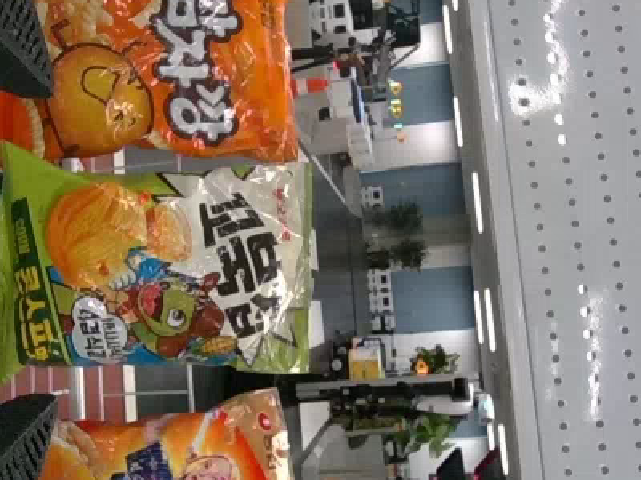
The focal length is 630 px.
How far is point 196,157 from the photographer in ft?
1.725

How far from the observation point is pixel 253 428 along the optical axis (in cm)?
47.3

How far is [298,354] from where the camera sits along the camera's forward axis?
1.636 ft

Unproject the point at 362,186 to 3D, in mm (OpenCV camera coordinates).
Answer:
(543, -697, 8221)

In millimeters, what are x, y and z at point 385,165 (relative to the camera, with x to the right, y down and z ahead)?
(825, -957, 8141)

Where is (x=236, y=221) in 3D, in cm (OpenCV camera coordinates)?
(-6.3, -1.4, 47.1)

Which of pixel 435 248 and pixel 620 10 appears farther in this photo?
pixel 435 248

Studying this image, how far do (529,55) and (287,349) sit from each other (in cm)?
29.3

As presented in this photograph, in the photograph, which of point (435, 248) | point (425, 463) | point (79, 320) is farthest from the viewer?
point (435, 248)

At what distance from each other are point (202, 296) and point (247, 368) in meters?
0.075

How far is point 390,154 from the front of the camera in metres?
8.120

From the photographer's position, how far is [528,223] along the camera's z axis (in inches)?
18.54

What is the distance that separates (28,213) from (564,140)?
15.19 inches

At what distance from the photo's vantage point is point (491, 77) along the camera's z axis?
0.486 m

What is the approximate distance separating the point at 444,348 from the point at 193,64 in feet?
25.223

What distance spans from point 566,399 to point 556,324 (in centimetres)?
5.4

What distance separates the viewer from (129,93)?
0.451 m

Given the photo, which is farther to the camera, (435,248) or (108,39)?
(435,248)

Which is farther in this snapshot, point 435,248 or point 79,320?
point 435,248

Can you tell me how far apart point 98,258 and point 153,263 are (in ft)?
0.119

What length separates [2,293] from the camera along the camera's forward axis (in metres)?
0.419

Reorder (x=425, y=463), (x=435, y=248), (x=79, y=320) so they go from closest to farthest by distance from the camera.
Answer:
1. (x=79, y=320)
2. (x=425, y=463)
3. (x=435, y=248)

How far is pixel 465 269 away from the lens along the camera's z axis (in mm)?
7883
